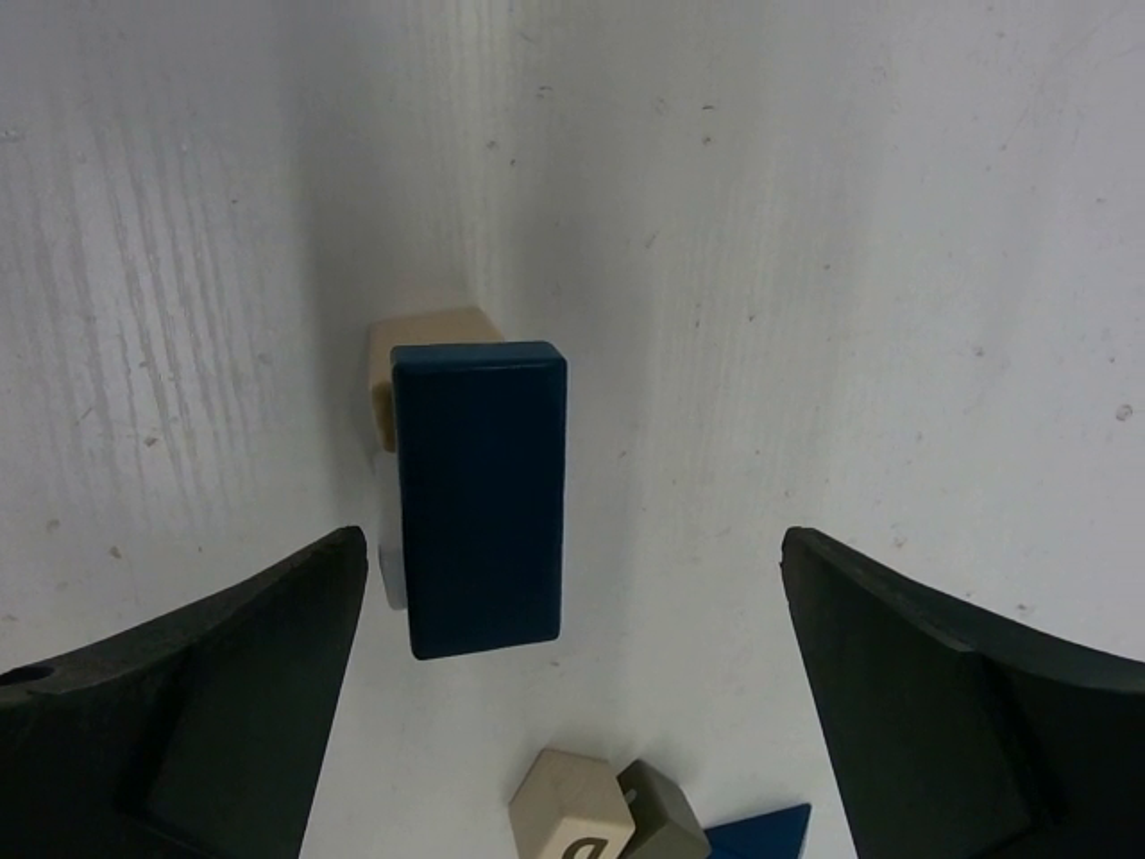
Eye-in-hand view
Turn this picture upside down. Is the blue wedge @ (761,833) then on the left or right of the long dark blue block @ (485,539)?
(1) right (2) left
Answer: (2)
In a mirrored, selfie-style preview of this shot, which way from the grey-green block @ (661,815) is the wood block tower @ (469,450): left or right?
(1) right (2) left
Answer: (1)
Would a leftward swipe starting at the blue wedge @ (761,833), as seen by the camera, head toward the long dark blue block @ (485,539)?
(1) no (2) yes
Answer: (2)
Assuming the tan lettered cube @ (569,815) and the long dark blue block @ (485,539) were identical in real size, which would cover fewer pixels, the long dark blue block @ (485,539) or the tan lettered cube @ (569,815)?
(1) the tan lettered cube (2) the long dark blue block
Answer: (1)
Copying the photo's arrangement of the wood block tower @ (469,450) and the grey-green block @ (661,815) onto a shelf, which side would the wood block tower @ (469,450) occupy, left or right?
(1) right (2) left
Answer: (2)
